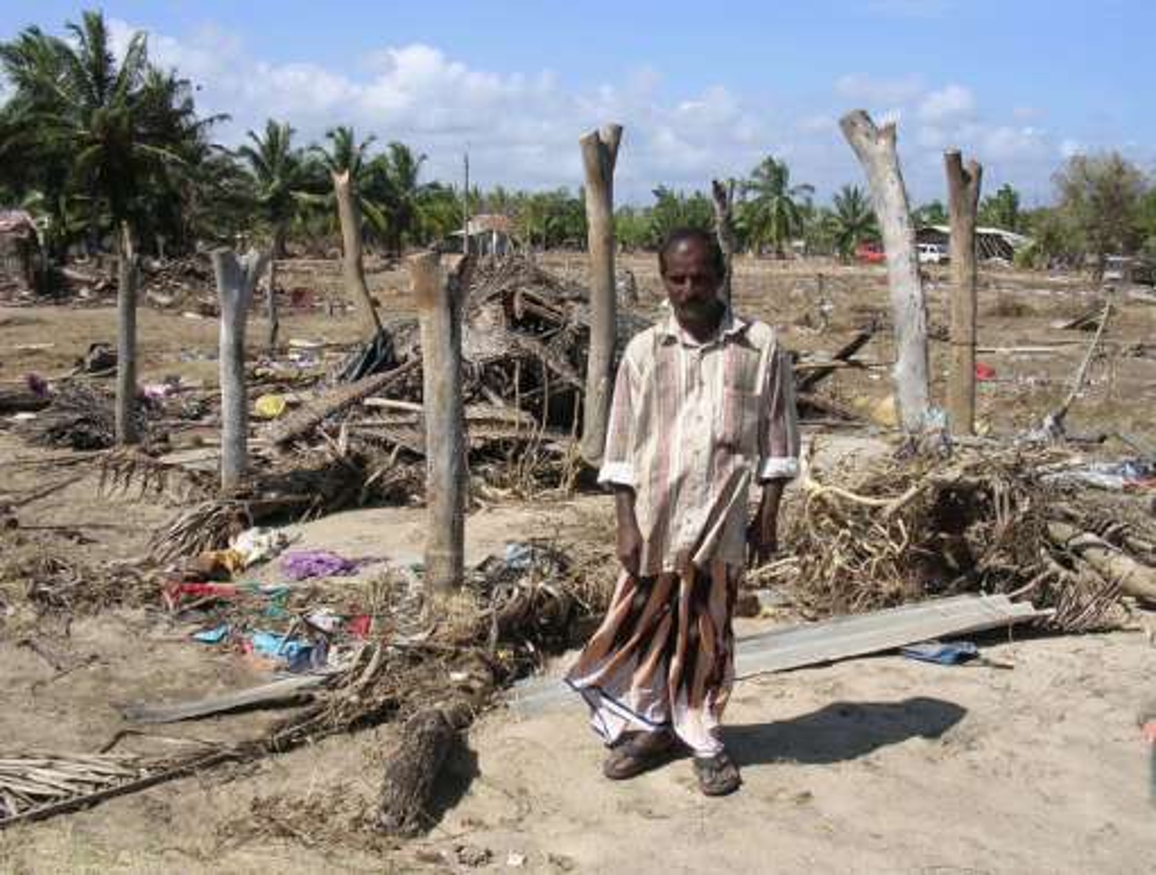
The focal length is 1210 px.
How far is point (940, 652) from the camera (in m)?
5.172
